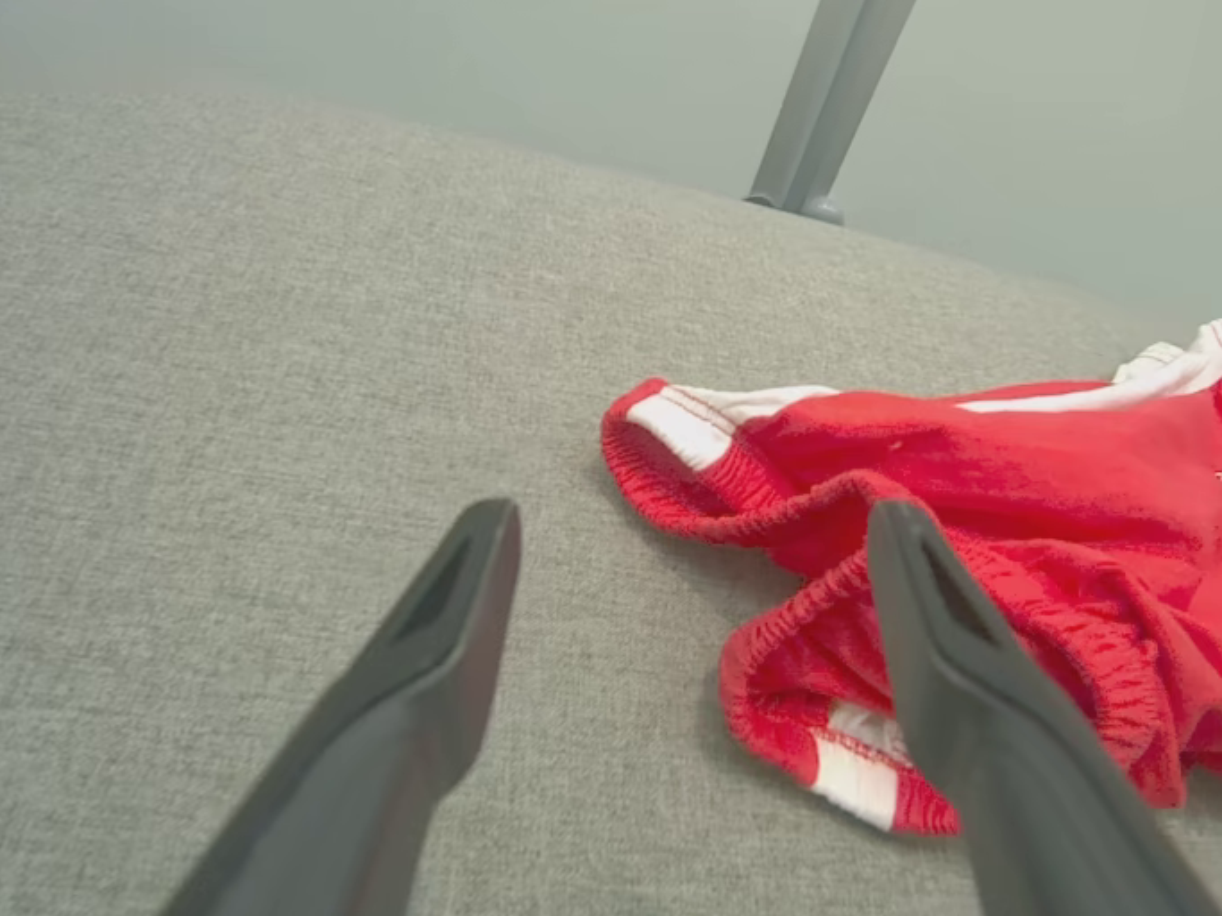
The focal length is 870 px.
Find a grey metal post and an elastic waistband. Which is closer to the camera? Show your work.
Grey metal post: pixel (856, 34), depth ≈ 64.0 cm
Elastic waistband: pixel (811, 705), depth ≈ 19.2 cm
Comparison: 19.2 < 64.0
Answer: elastic waistband
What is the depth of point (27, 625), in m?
0.17
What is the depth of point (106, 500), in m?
0.19
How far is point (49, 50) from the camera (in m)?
0.33
